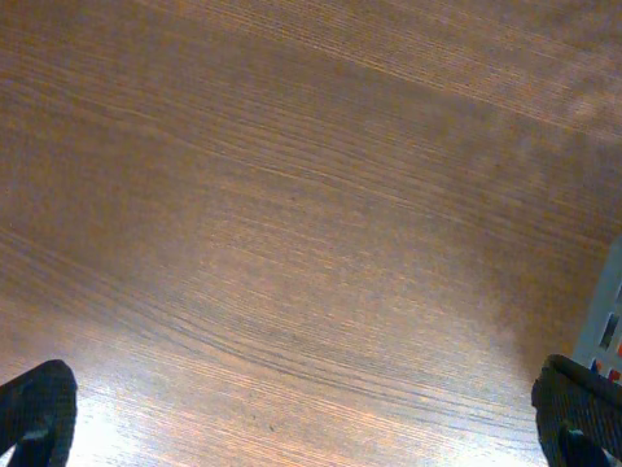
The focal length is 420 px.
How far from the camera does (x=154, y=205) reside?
0.367 m

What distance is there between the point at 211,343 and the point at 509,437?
27.1cm

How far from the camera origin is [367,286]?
1.175ft

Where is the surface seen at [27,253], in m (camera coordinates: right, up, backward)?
(-0.249, -0.018, -0.376)

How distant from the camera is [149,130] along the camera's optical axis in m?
0.366

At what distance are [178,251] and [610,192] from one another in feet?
1.218

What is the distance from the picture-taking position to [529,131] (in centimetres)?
34.6

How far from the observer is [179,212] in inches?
14.41

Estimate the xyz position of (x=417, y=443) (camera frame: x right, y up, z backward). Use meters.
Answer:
(0.093, -0.182, -0.360)

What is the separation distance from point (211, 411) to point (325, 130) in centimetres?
26.3

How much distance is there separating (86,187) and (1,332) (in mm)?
151

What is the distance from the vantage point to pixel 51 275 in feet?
1.230

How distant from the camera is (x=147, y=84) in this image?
36.5cm

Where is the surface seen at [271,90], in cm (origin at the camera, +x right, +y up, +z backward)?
(-3.3, 12.1, -35.8)

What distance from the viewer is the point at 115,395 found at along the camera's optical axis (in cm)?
37.5

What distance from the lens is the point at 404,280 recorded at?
35.6 centimetres

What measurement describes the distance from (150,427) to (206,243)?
171 millimetres

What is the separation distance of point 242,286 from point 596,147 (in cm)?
32.1
